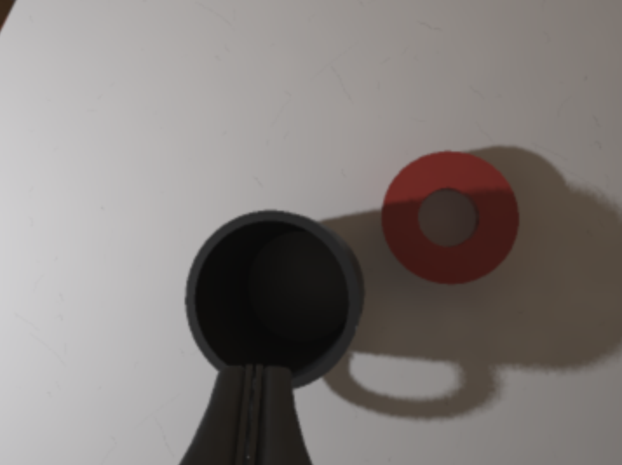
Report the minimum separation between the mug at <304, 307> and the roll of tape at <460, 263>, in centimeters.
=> 1.8 cm
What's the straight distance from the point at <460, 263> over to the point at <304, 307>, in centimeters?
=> 9.1 cm
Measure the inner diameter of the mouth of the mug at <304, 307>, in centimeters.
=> 7.2 cm
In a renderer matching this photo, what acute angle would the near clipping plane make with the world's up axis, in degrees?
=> 80°
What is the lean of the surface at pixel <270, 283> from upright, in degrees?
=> 90°
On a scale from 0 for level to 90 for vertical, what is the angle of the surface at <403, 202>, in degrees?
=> 0°
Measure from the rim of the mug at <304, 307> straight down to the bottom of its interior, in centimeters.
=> 7.4 cm
